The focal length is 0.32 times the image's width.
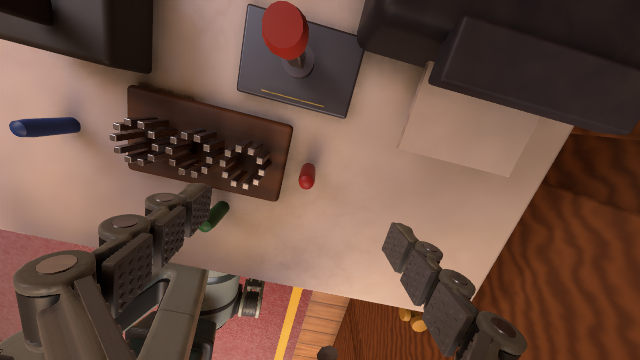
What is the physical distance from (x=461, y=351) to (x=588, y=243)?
18.91 inches

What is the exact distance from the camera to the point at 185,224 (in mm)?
109

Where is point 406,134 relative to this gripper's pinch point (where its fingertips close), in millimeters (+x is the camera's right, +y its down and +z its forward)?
(136, -92, 177)

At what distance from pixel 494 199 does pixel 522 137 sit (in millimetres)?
141

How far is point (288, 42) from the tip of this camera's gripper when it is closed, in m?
0.139

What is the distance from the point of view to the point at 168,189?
1.351ft

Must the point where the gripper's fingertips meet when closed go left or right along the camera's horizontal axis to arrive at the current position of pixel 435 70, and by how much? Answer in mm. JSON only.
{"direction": "right", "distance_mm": 130}

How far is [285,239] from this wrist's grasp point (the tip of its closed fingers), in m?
0.318

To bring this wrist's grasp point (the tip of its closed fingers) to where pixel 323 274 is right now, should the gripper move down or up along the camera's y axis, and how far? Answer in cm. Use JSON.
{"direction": "down", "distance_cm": 17.3}

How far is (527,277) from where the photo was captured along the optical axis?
44.9 centimetres

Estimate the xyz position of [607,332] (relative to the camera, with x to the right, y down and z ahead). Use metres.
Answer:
(0.418, 0.222, 0.327)

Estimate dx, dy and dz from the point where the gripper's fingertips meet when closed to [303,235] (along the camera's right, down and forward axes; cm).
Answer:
(-2.2, 8.4, 29.6)

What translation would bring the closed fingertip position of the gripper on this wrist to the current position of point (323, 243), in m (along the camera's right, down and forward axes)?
(0.018, 0.101, 0.302)

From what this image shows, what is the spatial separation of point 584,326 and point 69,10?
82.7 centimetres

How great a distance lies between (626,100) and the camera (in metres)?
0.226

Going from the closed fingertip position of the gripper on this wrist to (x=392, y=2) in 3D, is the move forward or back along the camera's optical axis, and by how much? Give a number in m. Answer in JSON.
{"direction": "forward", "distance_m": 0.063}

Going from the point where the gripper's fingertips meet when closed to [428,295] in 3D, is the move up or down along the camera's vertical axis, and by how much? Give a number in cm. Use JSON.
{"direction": "down", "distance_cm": 3.2}

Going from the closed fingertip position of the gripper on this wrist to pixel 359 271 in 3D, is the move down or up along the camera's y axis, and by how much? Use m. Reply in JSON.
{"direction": "down", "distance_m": 0.166}

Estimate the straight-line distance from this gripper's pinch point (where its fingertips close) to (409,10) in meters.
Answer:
0.218

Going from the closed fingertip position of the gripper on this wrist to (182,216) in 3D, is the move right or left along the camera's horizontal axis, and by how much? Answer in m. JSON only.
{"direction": "left", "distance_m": 0.053}
